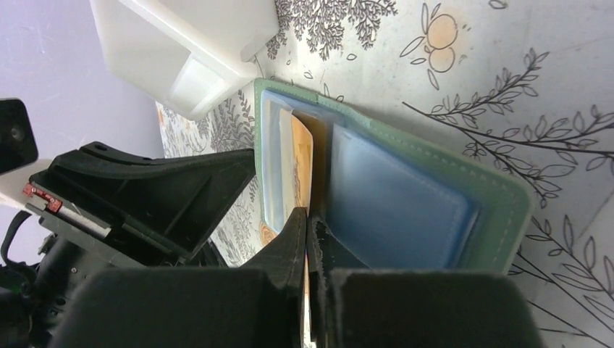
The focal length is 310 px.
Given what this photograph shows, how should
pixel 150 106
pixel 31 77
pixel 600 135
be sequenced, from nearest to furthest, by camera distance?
pixel 600 135, pixel 31 77, pixel 150 106

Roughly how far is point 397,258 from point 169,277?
0.307 ft

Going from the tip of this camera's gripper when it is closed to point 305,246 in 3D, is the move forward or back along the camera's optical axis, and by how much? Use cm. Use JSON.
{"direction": "back", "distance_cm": 5.2}

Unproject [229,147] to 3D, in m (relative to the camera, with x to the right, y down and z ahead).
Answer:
(-0.071, -0.027, 0.277)

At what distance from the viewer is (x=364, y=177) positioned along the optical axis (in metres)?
0.121

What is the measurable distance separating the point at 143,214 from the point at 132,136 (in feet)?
1.646

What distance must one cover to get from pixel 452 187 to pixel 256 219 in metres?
0.191

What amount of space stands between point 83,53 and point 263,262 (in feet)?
2.050

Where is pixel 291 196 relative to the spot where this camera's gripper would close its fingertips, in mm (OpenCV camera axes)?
(-9, -8, 18)

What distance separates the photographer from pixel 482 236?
0.088 m

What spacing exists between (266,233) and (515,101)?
0.652 feet

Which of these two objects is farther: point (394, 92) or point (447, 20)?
point (394, 92)

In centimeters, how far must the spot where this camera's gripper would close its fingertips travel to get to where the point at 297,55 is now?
8.1

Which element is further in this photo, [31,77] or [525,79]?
[31,77]

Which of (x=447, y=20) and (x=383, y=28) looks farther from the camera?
(x=383, y=28)

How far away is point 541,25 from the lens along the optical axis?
0.073 metres

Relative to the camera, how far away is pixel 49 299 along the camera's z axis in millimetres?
201

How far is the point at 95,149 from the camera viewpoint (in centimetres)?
21.1

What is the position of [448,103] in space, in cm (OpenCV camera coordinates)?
(4.3, -2.3, 9.6)

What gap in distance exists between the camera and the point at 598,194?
71 millimetres

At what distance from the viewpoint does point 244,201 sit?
10.88 inches

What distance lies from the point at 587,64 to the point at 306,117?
102 millimetres

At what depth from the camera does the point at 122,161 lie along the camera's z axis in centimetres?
21.0

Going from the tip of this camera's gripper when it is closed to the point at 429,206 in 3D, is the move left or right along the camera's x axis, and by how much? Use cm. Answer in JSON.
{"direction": "right", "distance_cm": 3.8}

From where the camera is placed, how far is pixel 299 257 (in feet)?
0.286

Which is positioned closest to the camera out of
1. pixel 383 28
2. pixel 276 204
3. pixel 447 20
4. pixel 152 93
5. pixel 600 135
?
pixel 600 135

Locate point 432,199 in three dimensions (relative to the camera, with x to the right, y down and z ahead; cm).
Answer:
(3.8, 0.7, 9.7)
